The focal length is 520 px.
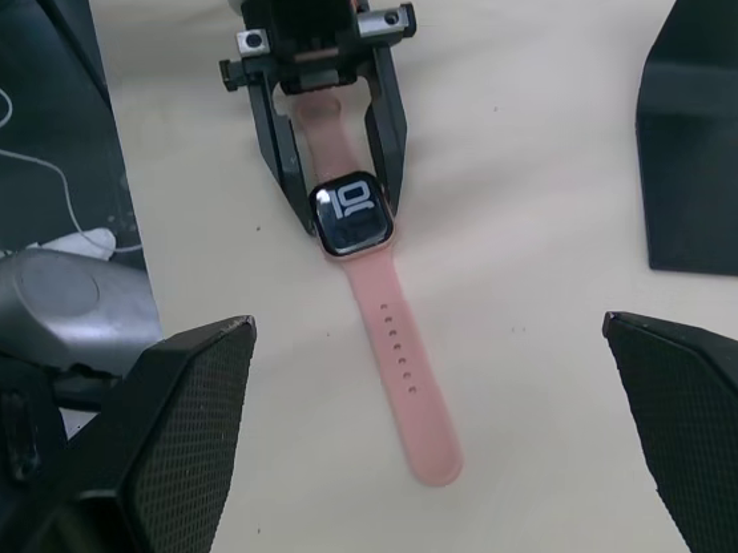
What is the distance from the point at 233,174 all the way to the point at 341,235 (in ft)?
0.240

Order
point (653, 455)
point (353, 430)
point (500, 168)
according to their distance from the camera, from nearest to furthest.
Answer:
point (653, 455) → point (353, 430) → point (500, 168)

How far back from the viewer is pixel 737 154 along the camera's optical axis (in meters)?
0.253

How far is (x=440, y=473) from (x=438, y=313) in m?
0.065

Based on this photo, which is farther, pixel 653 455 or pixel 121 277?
pixel 121 277

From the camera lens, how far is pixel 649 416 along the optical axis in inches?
3.40

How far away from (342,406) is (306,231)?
0.084 metres

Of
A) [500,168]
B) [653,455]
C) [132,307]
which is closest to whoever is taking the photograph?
[653,455]

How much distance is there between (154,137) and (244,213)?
77mm

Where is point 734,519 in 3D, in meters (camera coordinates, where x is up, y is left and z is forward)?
(-0.031, -0.047, 0.066)

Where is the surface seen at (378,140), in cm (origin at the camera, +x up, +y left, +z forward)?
(6.2, -0.4, 23.9)

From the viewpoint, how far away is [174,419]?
66 mm

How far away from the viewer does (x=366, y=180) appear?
240mm

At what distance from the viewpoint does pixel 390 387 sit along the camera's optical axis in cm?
20.8

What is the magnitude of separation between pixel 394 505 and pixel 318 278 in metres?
0.099

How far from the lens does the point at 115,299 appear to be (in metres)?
0.412

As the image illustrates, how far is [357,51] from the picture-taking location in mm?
230

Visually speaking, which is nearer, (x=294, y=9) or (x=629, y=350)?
(x=629, y=350)

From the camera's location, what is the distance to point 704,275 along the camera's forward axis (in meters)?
0.224

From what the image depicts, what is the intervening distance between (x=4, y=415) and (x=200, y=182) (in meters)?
0.159

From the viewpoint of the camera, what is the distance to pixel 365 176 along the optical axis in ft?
0.789

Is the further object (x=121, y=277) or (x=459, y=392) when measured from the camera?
(x=121, y=277)

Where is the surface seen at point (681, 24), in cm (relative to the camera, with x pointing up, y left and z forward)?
(11.7, -14.5, 23.8)
